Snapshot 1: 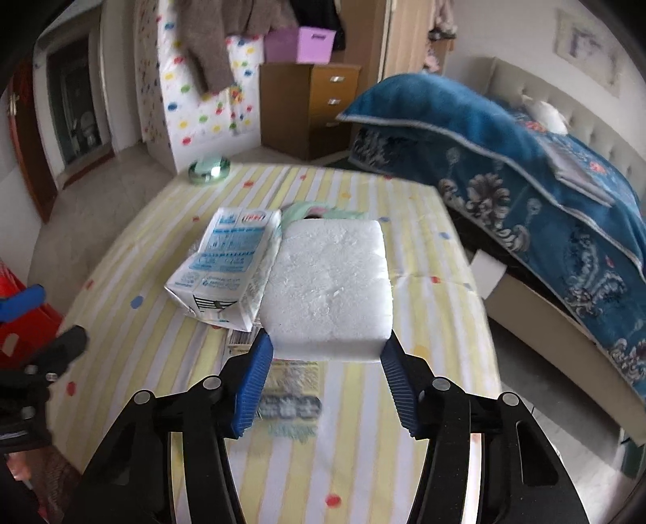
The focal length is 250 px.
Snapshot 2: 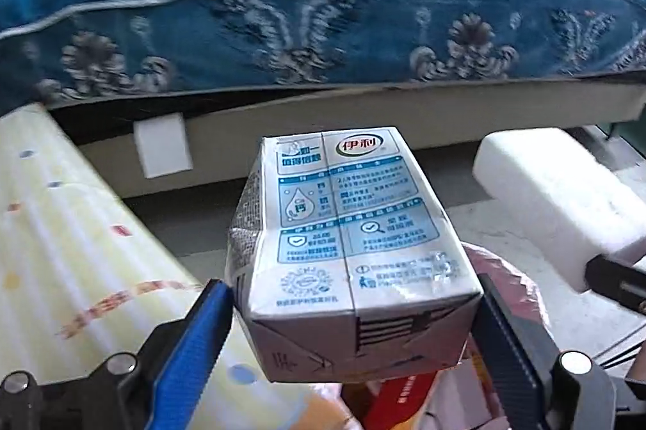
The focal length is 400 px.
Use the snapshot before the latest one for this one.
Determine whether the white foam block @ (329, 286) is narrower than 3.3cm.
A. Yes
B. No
B. No

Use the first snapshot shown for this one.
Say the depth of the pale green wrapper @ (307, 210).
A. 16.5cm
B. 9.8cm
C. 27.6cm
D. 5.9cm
C. 27.6cm

